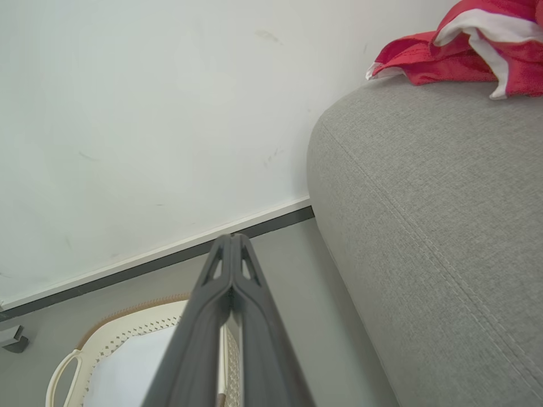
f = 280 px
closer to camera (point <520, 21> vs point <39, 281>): point <520, 21>
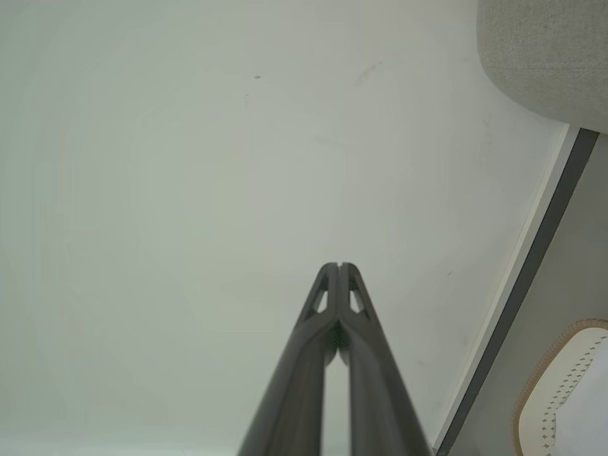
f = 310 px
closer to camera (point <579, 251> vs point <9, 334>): point <579, 251>
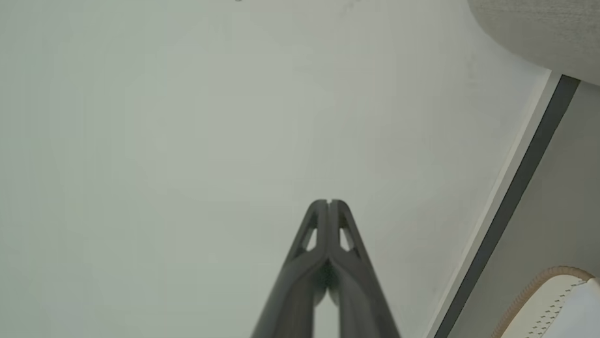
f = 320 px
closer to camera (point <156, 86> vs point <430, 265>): point <156, 86>
